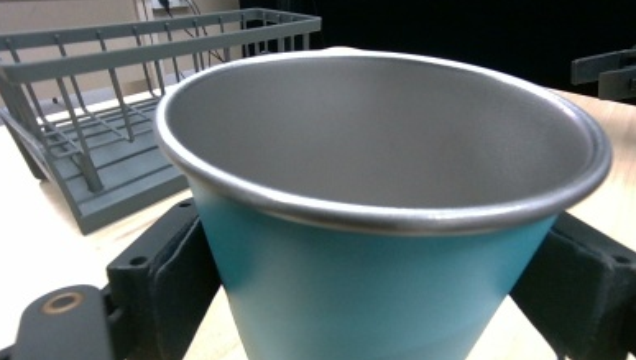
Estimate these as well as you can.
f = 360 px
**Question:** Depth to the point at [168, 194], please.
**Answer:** approx. 265 millimeters

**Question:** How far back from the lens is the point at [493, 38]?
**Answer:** approx. 964 millimeters

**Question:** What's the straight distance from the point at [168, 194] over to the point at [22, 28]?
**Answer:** approx. 1423 millimeters

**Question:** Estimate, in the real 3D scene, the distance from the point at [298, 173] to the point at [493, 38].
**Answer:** approx. 1053 millimeters

